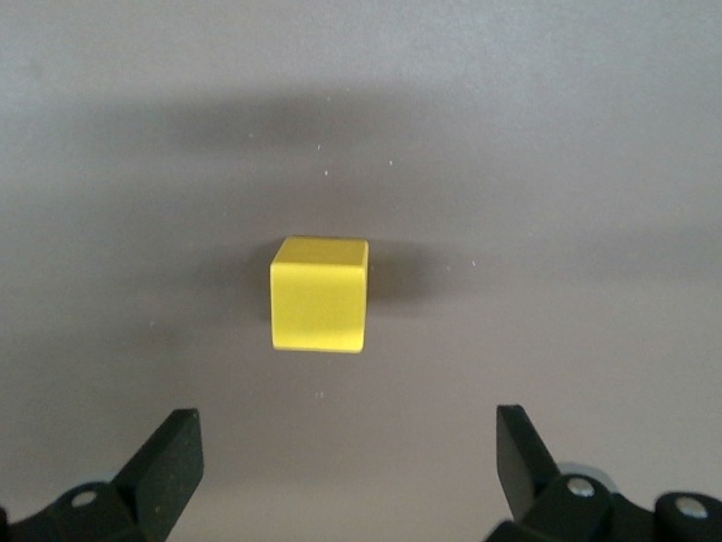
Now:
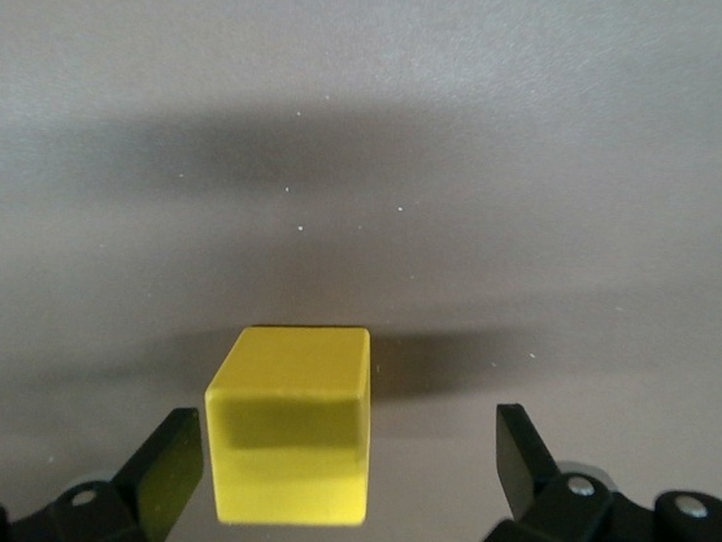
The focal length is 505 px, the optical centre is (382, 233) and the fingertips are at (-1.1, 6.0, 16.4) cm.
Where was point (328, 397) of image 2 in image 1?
[344, 271]
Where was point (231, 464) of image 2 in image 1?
[284, 310]
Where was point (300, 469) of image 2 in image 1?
[325, 315]
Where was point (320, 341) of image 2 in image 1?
[336, 245]
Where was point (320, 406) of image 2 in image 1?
[338, 276]
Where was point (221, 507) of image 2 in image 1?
[275, 338]
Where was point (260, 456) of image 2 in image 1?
[301, 305]
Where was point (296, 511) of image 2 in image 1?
[321, 340]
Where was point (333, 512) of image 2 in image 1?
[343, 342]
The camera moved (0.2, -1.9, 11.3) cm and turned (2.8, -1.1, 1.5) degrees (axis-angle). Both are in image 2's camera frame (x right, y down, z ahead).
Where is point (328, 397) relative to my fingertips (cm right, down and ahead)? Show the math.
Match in image 1: (344, 271)
Lens distortion: small
With the camera's turn undone = (344, 271) rotated by (-2.8, 1.1, -1.5) degrees = (355, 297)
Shift in y = 297 - 397 = -100 px
Pixels from centre = 297 - 233 = 64 px
Depth = (focal length × move down - pixels from centre × move ahead) / shift = (505 × (-1.9) - 64 × 11.3) / (-100) = (-959.5 - 723.2) / (-100) = -1682.7 / (-100) = 16.8 cm
Right of the camera = (x - centre x) × depth / focal length = (328 - 382) × 16.8 / 505 = -1.8 cm
Down from the camera = (y - centre y) × depth / focal length = (397 - 233) × 16.8 / 505 = 5.5 cm
From the fingertips = (right, down, depth) - fingertips = (-1.8, 5.5, 16.8) - (-1.1, 6.0, 16.4) = (-0.7, -0.5, 0.4) cm
Between the fingers? yes
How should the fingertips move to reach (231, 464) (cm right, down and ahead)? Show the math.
Match in image 1: (284, 310)
Lens distortion: small
With the camera's turn undone = (284, 310) rotated by (-2.8, 1.1, -1.5) degrees = (296, 338)
Shift in y = 338 - 464 = -126 px
Pixels from centre = 338 - 233 = 105 px
Depth = (focal length × move down - pixels from centre × move ahead) / shift = (505 × (-1.9) - 105 × 11.3) / (-126) = (-959.5 - 1186.5) / (-126) = -2146 / (-126) = 17.0 cm
Right of the camera = (x - centre x) × depth / focal length = (231 - 382) × 17.0 / 505 = -5.1 cm
Down from the camera = (y - centre y) × depth / focal length = (464 - 233) × 17.0 / 505 = 7.8 cm
From the fingertips = (right, down, depth) - fingertips = (-5.1, 7.8, 17.0) - (-1.1, 6.0, 16.4) = (-4.0, 1.8, 0.6) cm
Between the fingers? no
